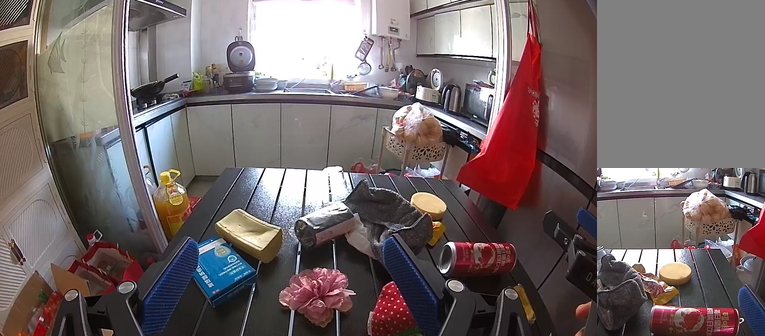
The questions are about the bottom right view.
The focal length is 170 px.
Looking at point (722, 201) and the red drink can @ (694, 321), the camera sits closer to the red drink can @ (694, 321).
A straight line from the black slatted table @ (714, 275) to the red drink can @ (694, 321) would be 23.7 cm long.
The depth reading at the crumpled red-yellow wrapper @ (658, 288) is 41.0 cm.
